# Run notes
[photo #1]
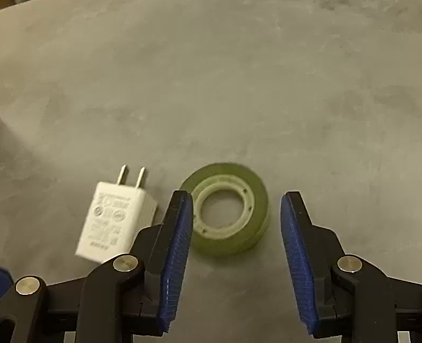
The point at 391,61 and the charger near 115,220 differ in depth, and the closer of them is the charger near 115,220.
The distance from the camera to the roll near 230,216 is 16 cm.
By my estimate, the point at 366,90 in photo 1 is 18 cm from the camera.
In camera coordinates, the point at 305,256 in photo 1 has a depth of 9 cm.
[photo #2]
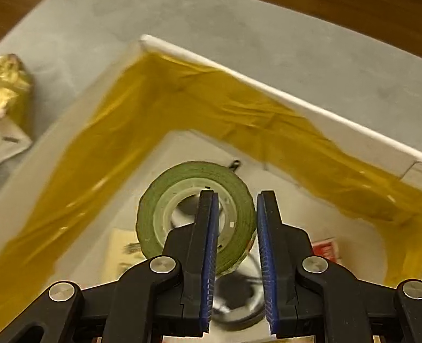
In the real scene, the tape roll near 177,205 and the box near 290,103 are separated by 8 cm, point to point.
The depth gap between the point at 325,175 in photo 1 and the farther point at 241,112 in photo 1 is 3 cm.
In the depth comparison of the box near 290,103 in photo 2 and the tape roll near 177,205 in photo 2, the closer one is the tape roll.
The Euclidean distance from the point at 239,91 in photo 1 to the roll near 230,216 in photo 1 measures 9 cm.
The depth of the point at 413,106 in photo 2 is 28 cm.
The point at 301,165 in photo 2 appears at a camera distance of 23 cm.
